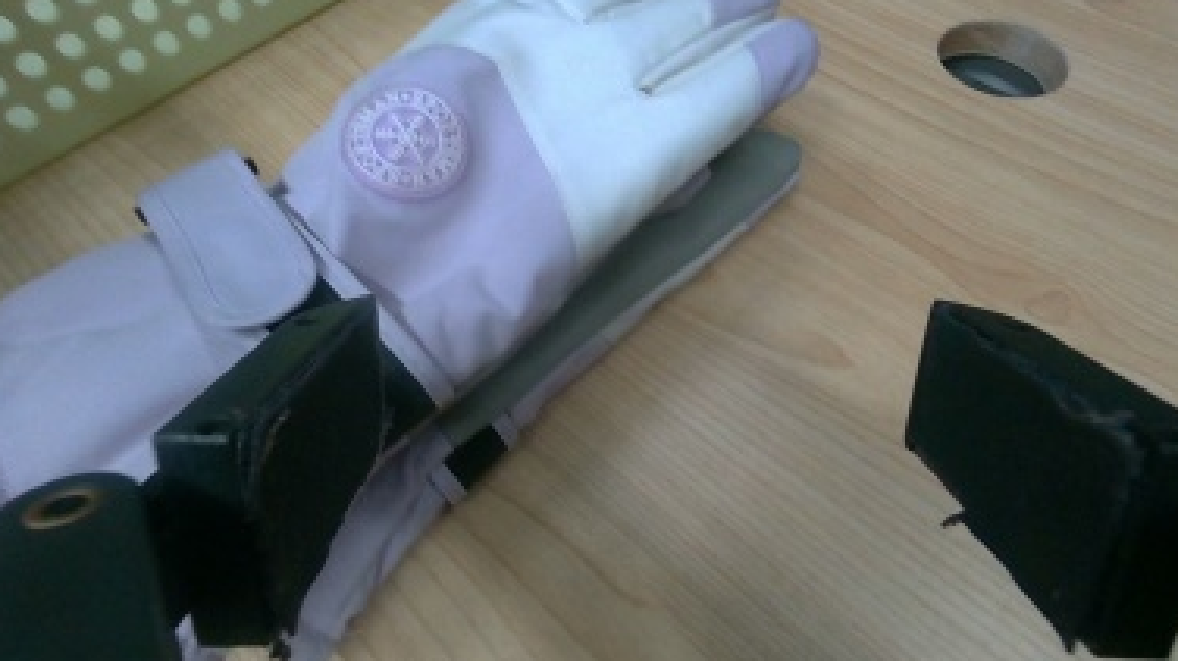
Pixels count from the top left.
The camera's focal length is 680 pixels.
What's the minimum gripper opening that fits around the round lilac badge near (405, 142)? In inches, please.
I'd say 1.1in.
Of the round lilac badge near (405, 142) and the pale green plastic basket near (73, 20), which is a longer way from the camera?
That's the pale green plastic basket.
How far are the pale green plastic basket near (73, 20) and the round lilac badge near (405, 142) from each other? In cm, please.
Roughly 18.5cm in a straight line.
